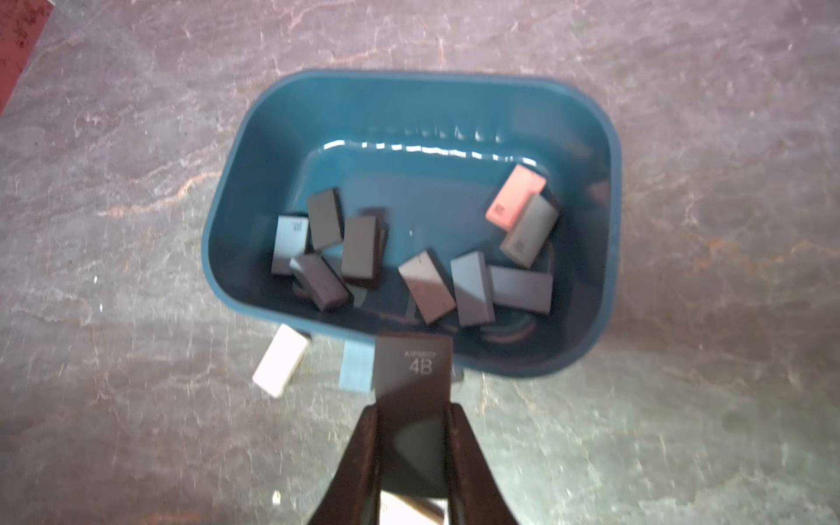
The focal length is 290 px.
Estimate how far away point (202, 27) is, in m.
0.342
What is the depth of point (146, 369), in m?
0.250
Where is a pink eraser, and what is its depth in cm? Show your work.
Position in the image: (523, 184)
Endpoints: (498, 226), (532, 171)
Size in the image = sqrt((532 - 498)**2 + (226 - 171)**2) = 65 px
Physical size ~ 4.7 cm
Distance from the camera = focal length * physical size / size in the image = 290 * 4.7 / 65 = 21.0 cm
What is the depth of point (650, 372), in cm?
19.1
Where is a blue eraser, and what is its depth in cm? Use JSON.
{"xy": [357, 362], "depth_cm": 21.3}
